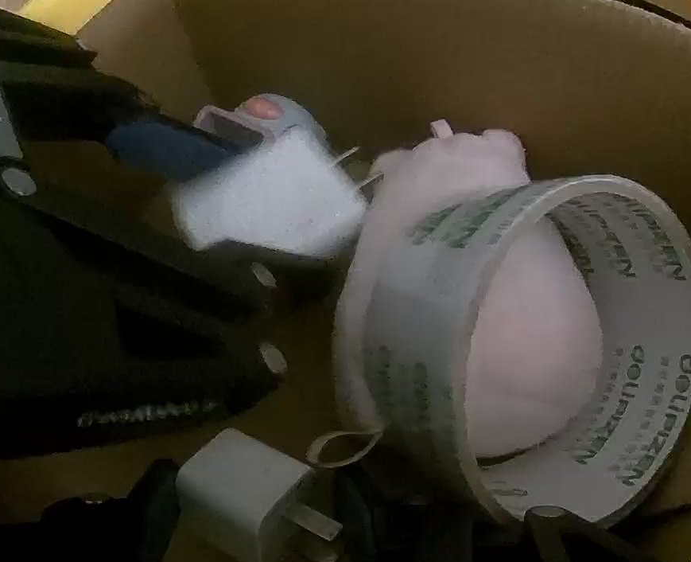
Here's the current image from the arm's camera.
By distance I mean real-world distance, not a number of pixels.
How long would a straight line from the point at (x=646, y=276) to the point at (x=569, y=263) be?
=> 2.2 centimeters
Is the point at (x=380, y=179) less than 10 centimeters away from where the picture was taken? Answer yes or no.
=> No
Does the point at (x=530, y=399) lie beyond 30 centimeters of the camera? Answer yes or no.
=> No
